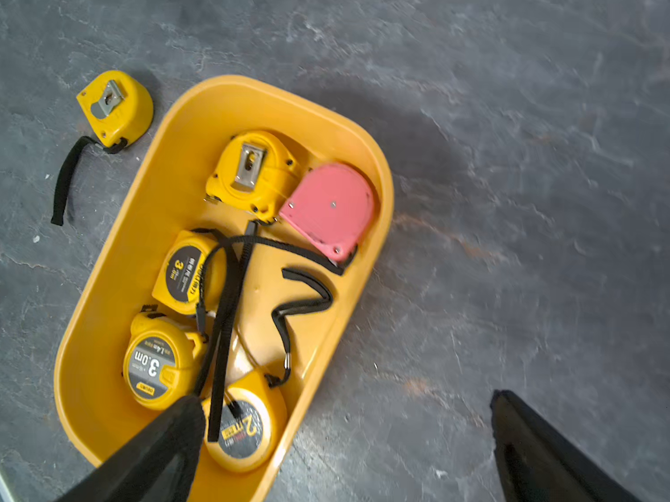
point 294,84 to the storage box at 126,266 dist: 18.8 centimetres.
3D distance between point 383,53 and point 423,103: 5.3 centimetres.
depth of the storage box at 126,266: 21.8 centimetres.
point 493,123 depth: 21.9 centimetres.
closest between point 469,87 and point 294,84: Point 469,87.
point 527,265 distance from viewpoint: 20.6 centimetres.
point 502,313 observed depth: 20.7 centimetres.
